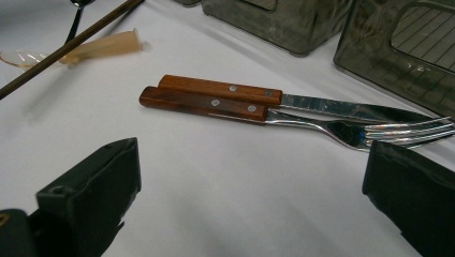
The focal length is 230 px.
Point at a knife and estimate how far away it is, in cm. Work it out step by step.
Position in the image: (254, 94)
Opposite edges: (160, 80), (425, 120)
Size in the image = √((425 − 160)² + (120 − 80)²) = 268 px
Actual size ≈ 18.6 cm
Depth = focal length × actual size / size in the image = 230 × 18.6 / 268 = 16.0 cm
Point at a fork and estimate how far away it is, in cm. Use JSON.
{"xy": [355, 134], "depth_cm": 14.7}
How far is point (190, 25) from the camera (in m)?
0.263
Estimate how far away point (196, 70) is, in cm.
20.8
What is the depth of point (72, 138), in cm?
16.9
